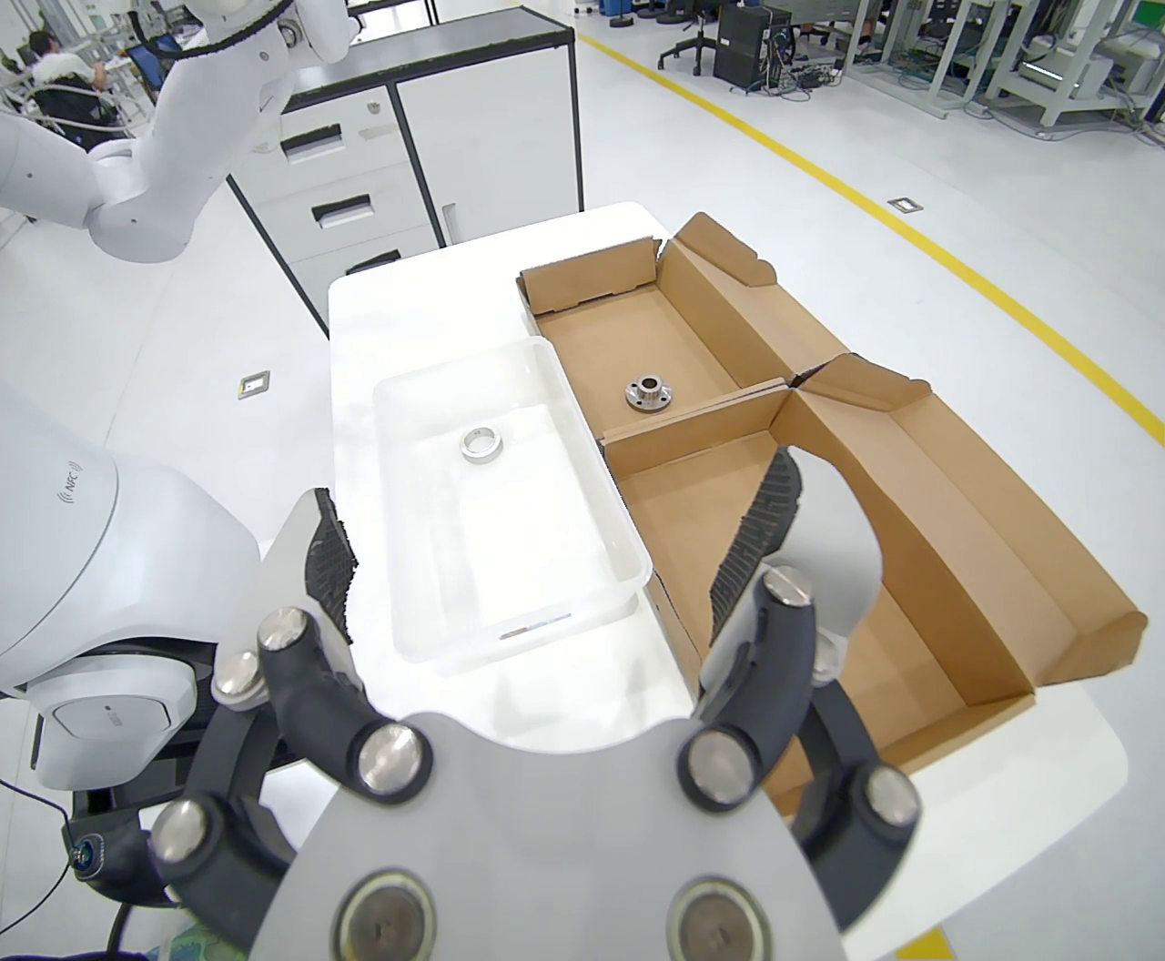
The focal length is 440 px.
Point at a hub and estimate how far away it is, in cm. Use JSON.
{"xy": [646, 393], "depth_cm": 52.7}
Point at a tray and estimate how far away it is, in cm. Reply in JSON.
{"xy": [597, 455], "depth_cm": 38.8}
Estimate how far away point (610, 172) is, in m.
2.38
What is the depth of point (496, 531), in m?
0.46
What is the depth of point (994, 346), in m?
1.41
